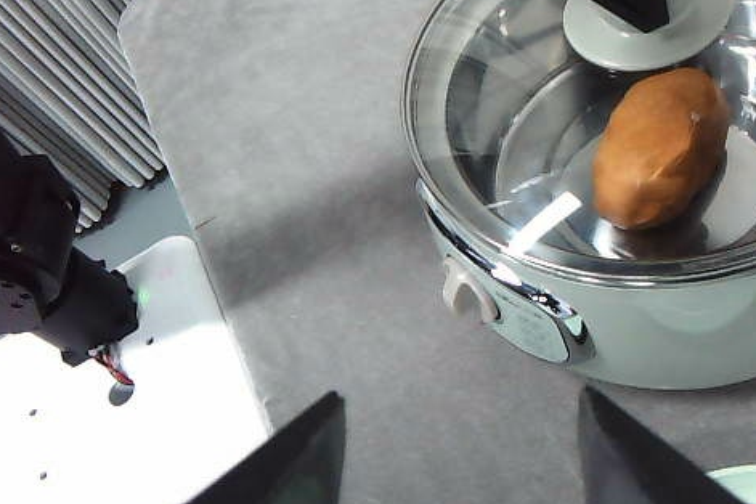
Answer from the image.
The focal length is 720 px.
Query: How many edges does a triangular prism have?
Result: Nine edges
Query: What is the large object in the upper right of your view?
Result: A pale green slow cooker
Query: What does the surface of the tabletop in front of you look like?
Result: The tabletop is a mottled grey, with a darker shadow falling across part of it.
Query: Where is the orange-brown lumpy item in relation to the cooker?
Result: It is inside the cooker, under the clear glass lid.
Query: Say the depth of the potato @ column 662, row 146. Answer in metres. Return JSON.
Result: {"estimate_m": 0.353}
